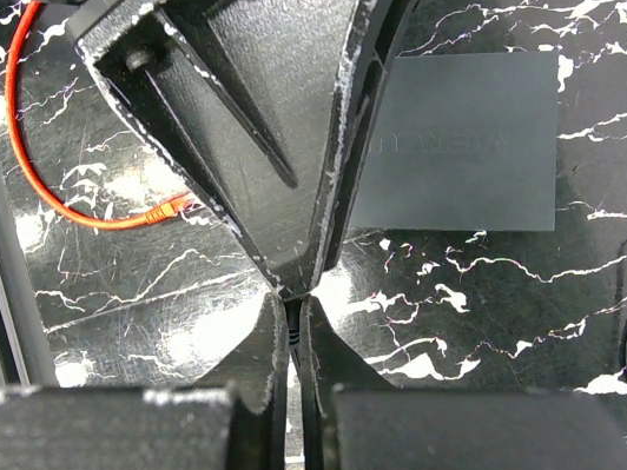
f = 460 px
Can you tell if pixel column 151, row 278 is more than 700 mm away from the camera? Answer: No.
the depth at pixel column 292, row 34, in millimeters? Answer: That's 100 mm.
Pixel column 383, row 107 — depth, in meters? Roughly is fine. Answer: 0.28 m from the camera.
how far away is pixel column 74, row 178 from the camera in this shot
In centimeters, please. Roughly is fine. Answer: Depth: 33 cm.
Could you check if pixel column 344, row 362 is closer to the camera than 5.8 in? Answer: Yes.
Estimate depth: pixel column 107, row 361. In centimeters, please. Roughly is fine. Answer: The camera is 32 cm from pixel column 107, row 361.
